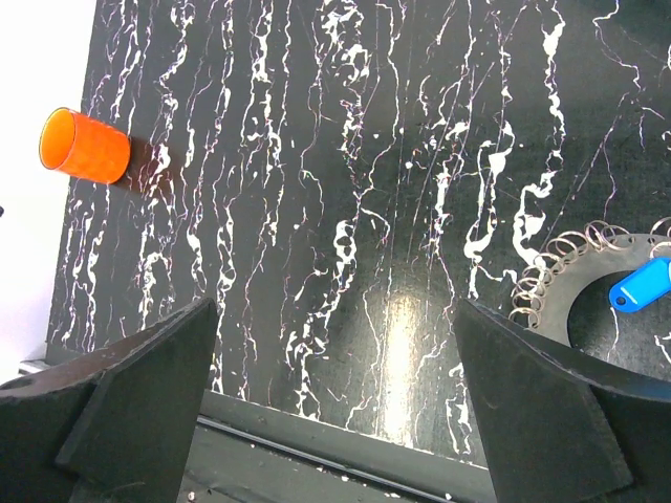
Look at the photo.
Left of the end effector or right of it, where's the small blue-headed key seen at (646,283)? Answer: Right
Would moving the gripper 210mm in its pointing direction leave it still before the small blue-headed key seen at (646,283)? (yes/no) Answer: No
